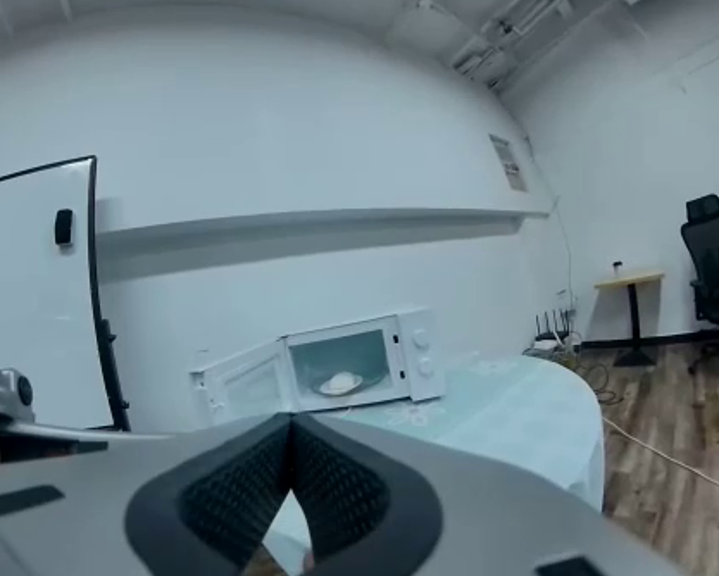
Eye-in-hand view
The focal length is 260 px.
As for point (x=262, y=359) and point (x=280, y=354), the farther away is point (x=280, y=354).
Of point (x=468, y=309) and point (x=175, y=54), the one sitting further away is point (x=468, y=309).
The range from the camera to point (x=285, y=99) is 1110 millimetres.
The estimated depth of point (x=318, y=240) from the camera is 1257 millimetres.
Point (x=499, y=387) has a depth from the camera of 708 millimetres.
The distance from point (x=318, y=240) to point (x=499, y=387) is 956 millimetres.
